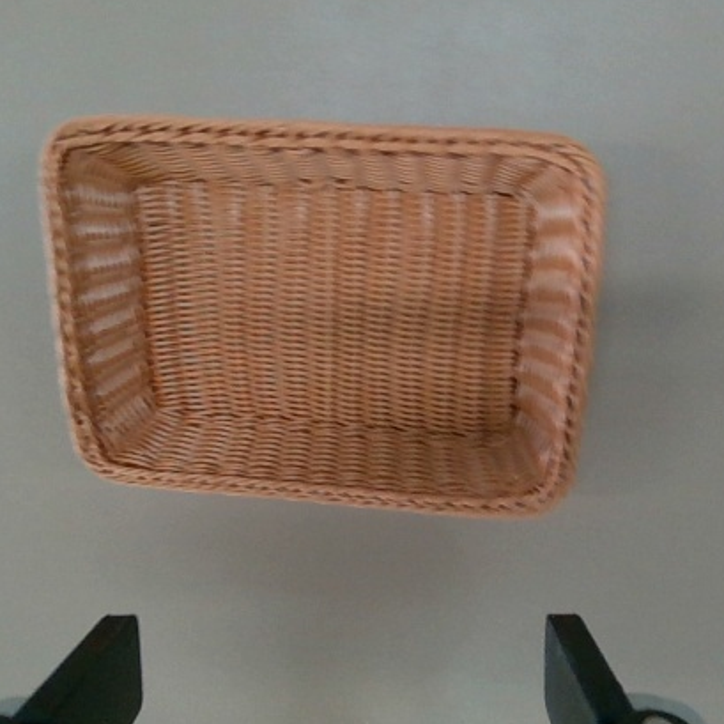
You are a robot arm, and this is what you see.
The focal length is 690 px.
How long is the brown wicker basket in actual size (centimetres)? A rough figure will do. Tell me briefly.
around 34 cm
Let's figure out how wide the brown wicker basket is. I need it in centimetres. A rough figure will do. Tell me briefly.
24 cm wide.
